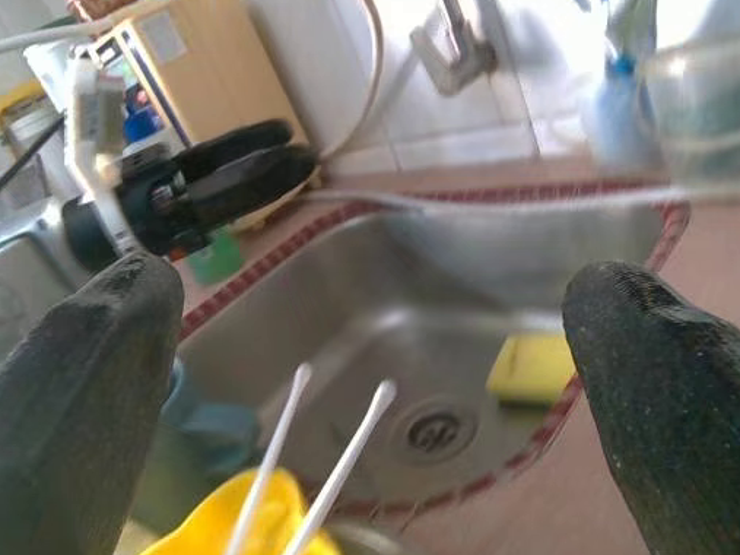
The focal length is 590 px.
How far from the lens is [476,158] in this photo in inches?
25.41

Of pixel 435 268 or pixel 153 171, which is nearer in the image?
pixel 153 171

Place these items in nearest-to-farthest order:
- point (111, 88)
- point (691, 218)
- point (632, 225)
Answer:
point (111, 88) < point (691, 218) < point (632, 225)

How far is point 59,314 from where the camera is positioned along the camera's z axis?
0.069 meters

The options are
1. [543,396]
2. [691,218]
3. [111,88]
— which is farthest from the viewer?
[543,396]

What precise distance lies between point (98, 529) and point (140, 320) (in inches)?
1.00

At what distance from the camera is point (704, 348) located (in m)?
0.071

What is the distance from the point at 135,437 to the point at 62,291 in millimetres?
262

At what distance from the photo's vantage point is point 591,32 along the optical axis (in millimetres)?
496

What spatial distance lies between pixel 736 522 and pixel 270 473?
0.197 m

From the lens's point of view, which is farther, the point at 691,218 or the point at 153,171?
the point at 691,218

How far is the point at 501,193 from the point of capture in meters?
0.559

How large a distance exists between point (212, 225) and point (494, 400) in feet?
1.167

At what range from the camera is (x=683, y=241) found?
1.241 ft

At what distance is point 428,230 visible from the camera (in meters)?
0.622

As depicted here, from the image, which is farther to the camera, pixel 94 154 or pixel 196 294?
pixel 196 294

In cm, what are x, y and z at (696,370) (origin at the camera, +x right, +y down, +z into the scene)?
(3.7, 1.0, 6.9)

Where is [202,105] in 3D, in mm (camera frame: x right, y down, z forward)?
(-196, -200, 663)

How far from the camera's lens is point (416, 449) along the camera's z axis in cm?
55.5

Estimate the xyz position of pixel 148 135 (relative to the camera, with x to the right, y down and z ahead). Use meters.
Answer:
(-0.234, -0.150, 0.598)

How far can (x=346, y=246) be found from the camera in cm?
68.7

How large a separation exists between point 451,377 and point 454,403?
0.037 m

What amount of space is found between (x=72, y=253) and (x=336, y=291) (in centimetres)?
42.2
